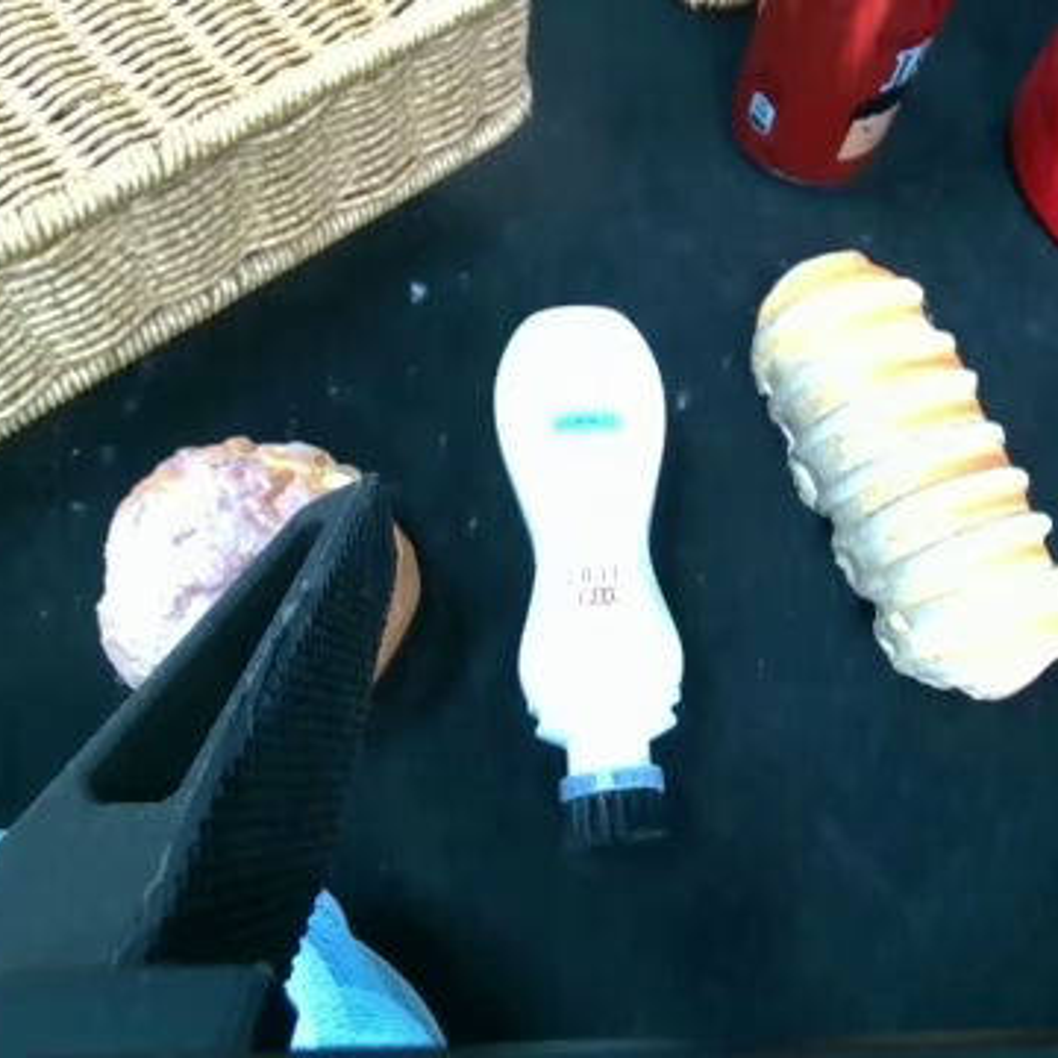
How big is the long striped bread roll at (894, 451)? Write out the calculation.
Real span ≈ 14.4 cm
Edges: (796, 266), (1019, 687)
Apparent span = √((1019 − 796)² + (687 − 266)²) = 476 px
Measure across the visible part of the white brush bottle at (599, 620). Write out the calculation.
Real span ≈ 14.8 cm
Edges: (571, 306), (620, 841)
Apparent span = √((620 − 571)² + (841 − 306)²) = 537 px
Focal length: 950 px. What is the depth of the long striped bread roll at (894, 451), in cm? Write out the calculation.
Distance = focal length × real span / apparent span = 950 × 14.4 / 476 = 28.7 cm
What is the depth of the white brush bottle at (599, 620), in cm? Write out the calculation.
Distance = focal length × real span / apparent span = 950 × 14.8 / 537 = 26.2 cm
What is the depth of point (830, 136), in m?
0.33
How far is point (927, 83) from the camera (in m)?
0.38
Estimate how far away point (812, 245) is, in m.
0.34
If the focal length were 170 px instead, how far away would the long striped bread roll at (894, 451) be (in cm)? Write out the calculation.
Distance = focal length × real span / apparent span = 170 × 14.4 / 476 = 5.1 cm
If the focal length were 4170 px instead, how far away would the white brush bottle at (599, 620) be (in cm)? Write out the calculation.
Distance = focal length × real span / apparent span = 4170 × 14.8 / 537 = 114.9 cm
